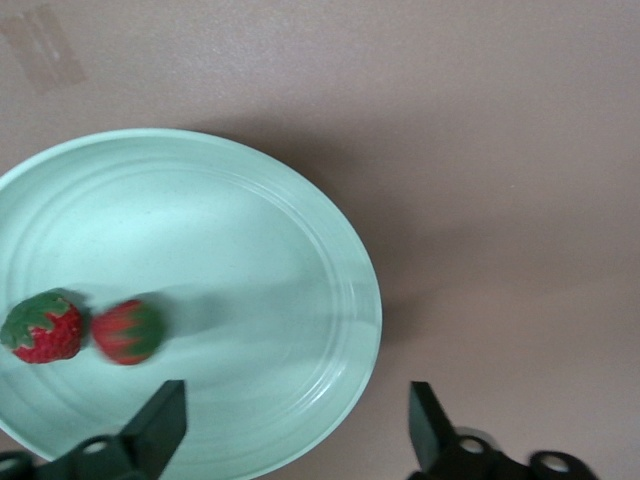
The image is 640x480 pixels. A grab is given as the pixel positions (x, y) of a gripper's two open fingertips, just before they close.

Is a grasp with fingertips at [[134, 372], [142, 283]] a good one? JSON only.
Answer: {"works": true}

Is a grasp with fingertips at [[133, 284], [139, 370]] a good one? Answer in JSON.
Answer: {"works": true}

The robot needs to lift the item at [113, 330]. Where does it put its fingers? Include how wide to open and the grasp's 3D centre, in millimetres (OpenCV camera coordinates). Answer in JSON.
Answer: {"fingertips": [[126, 271], [140, 381]], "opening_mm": 64, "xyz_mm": [-97, 44, 197]}

